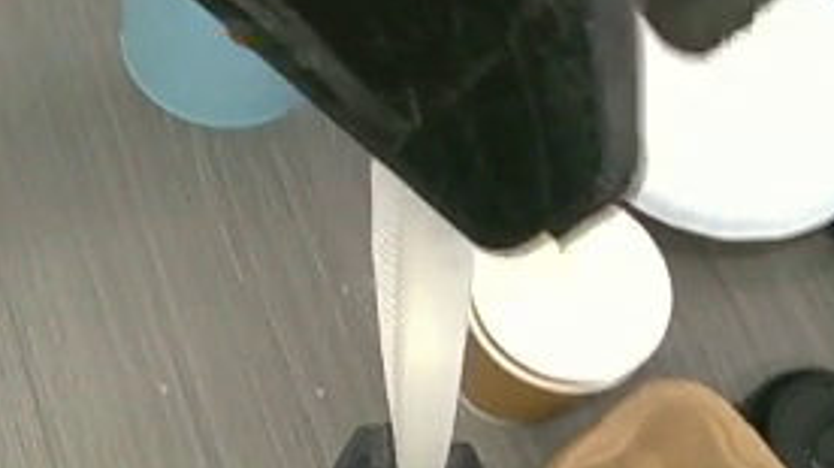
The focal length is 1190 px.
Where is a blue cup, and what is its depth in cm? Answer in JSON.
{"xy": [200, 76], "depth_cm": 57.6}
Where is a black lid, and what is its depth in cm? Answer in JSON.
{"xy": [832, 430], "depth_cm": 56.8}
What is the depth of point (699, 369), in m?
0.615
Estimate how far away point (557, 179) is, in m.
0.079
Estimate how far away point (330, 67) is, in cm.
8.0
